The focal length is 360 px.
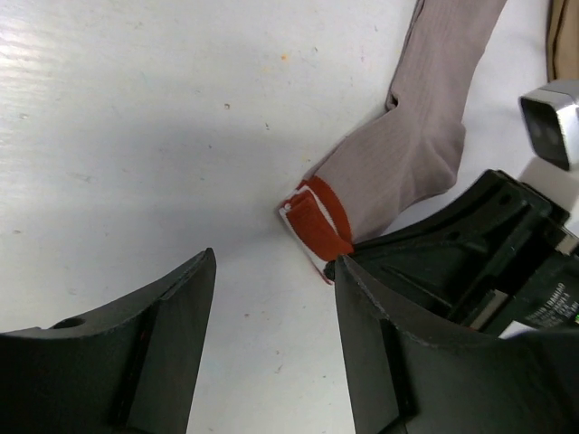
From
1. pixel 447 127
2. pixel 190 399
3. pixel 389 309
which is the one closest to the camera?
pixel 389 309

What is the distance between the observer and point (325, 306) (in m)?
0.259

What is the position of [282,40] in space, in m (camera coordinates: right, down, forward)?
(-0.003, -0.097, 0.191)

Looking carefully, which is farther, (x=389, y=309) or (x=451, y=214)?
(x=451, y=214)

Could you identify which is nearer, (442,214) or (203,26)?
(203,26)

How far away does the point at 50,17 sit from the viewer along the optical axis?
0.138m

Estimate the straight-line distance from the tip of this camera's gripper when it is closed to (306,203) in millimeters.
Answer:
69

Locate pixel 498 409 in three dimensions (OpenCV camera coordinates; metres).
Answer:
(0.024, 0.022, 0.040)

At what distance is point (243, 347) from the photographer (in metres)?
0.229

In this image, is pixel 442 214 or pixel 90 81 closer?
pixel 90 81

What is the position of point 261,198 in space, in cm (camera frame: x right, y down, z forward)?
(-1.5, -1.2, 20.9)

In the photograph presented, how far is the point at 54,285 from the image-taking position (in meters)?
0.162

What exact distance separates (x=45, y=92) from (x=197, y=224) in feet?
0.291

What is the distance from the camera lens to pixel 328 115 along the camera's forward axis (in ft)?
0.720

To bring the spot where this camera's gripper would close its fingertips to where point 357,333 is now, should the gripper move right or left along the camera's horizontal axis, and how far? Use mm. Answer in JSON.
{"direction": "right", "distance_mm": 26}

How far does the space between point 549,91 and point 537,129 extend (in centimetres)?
2.1

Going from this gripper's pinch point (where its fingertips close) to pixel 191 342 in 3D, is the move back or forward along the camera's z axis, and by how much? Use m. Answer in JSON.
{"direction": "back", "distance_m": 0.034}

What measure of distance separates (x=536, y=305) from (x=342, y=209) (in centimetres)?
12.1

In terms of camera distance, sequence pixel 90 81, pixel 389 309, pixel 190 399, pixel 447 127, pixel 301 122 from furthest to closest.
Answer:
pixel 447 127, pixel 301 122, pixel 90 81, pixel 190 399, pixel 389 309

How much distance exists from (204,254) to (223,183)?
0.065m

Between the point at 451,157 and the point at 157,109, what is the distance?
0.766ft

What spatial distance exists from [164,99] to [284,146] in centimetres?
7.2

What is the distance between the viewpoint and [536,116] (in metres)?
0.197

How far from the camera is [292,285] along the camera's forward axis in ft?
0.781

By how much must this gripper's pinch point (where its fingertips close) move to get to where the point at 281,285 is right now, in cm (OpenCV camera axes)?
(0.2, 2.6, 8.3)

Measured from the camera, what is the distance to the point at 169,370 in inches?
3.76

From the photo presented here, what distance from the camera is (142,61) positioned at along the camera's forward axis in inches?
6.23
